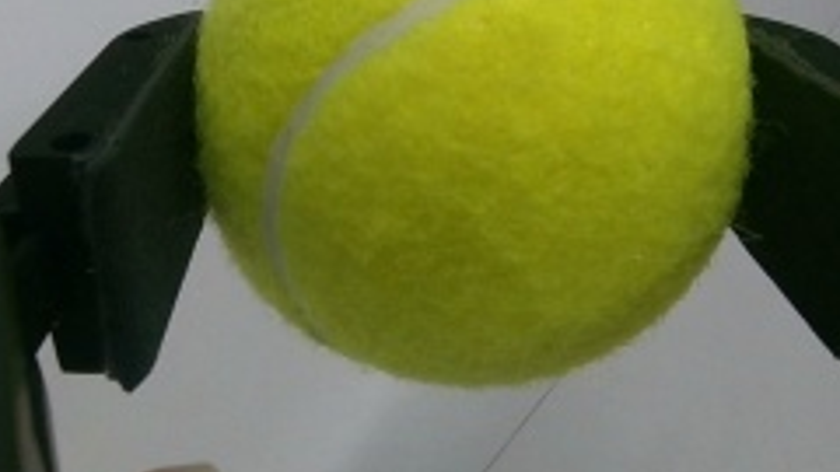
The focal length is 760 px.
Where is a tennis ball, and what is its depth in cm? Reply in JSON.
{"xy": [470, 54], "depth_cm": 7.6}
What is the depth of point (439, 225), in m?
0.079
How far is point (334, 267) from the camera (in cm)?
8.5
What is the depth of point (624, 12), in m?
0.079
